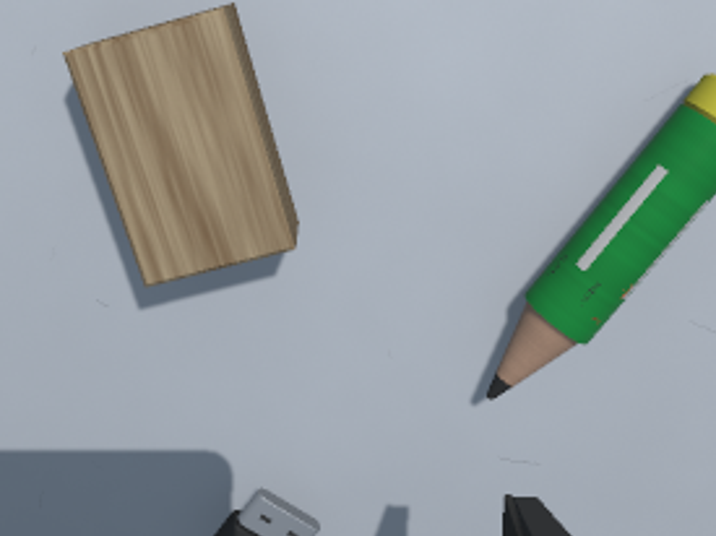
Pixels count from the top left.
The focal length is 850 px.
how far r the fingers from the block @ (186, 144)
~2.7 in
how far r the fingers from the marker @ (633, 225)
~3.9 in
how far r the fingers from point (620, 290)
~3.7 in
